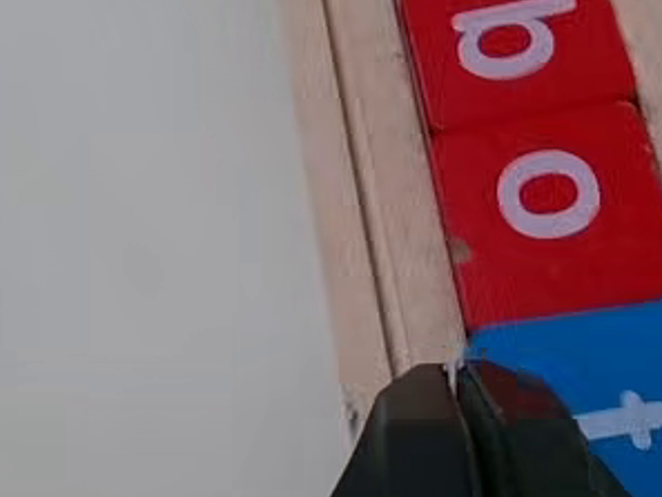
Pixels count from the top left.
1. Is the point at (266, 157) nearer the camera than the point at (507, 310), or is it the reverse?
point at (507, 310)
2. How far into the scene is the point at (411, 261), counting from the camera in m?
0.133
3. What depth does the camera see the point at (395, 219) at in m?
0.136
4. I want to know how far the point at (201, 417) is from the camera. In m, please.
0.139
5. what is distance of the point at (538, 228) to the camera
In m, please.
0.128
